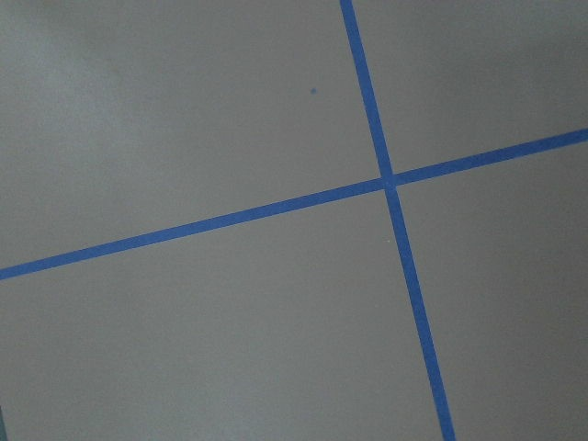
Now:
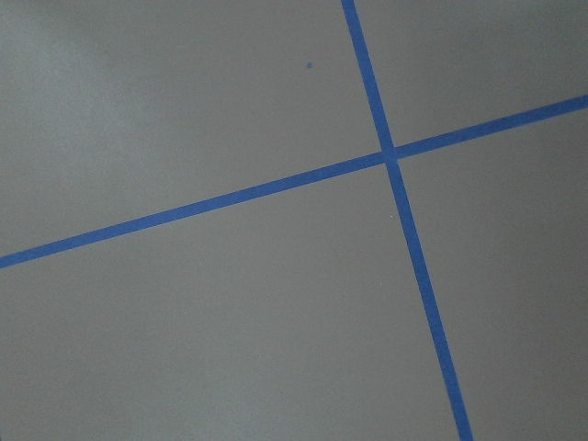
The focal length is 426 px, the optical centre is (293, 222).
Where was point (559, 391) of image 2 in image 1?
[544, 414]
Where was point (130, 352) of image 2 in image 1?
[134, 363]
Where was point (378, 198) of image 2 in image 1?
[376, 223]
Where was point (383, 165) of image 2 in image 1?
[382, 191]
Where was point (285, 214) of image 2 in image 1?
[286, 235]
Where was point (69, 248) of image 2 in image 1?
[76, 261]
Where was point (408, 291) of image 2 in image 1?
[403, 314]
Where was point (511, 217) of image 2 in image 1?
[504, 245]
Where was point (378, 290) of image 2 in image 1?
[373, 312]
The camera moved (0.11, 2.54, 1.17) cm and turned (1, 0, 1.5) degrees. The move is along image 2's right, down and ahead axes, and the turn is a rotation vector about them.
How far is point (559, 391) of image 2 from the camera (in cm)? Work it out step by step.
Match in image 1: (544, 414)
Lens distortion: small
Without the rotation = (544, 414) rotated by (-1, 0, -1.5) degrees = (551, 416)
Parallax in y = 416 - 391 = 25 px
Pixels from centre = 416 - 222 = 194 px
Depth = (focal length * move down - pixels from centre * move ahead) / parallax = (426 * 2.54 - 194 * 1.17) / 25 = (1082.04 - 226.98) / 25 = 855.06 / 25 = 34.2 cm
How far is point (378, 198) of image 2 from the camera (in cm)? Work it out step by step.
Match in image 1: (376, 223)
Lens distortion: small
Without the rotation = (376, 223) rotated by (-1, 0, -1.5) degrees = (376, 228)
Parallax in y = 228 - 198 = 30 px
Pixels from centre = 228 - 222 = 6 px
Depth = (focal length * move down - pixels from centre * move ahead) / parallax = (426 * 2.54 - 6 * 1.17) / 30 = (1082.04 - 7.02) / 30 = 1075.02 / 30 = 35.8 cm
